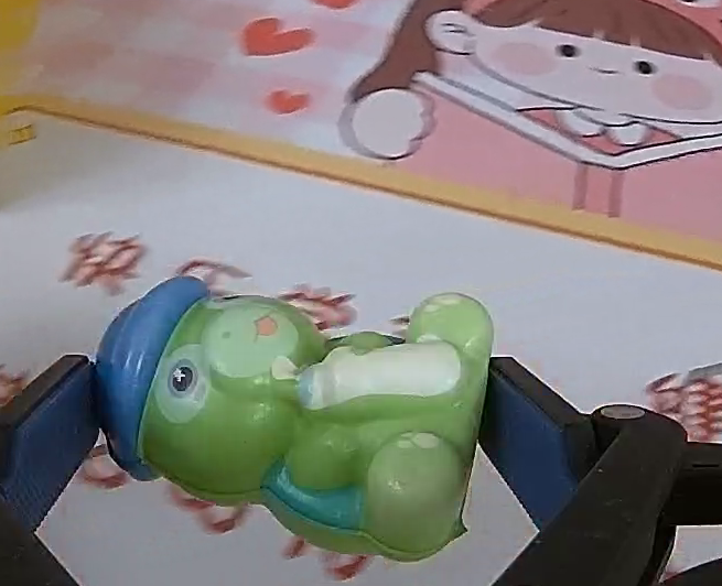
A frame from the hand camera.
(1) Farther one, the spot at pixel (245, 329) or the spot at pixel (334, 94)?
Solution: the spot at pixel (334, 94)
(2) which is deeper the green frog toy at (313, 423) or the spot at pixel (313, 91)
Solution: the spot at pixel (313, 91)
(3) The spot at pixel (715, 121) farther than the spot at pixel (629, 562) by?
Solution: 25.6 centimeters
(4) Tell me how far into the scene the spot at pixel (66, 398) sits, measured from the camera.
Solution: 11.5 centimeters
(5) Compute the depth of the spot at pixel (417, 507) in camera coordinates.
Solution: 11.4 centimeters
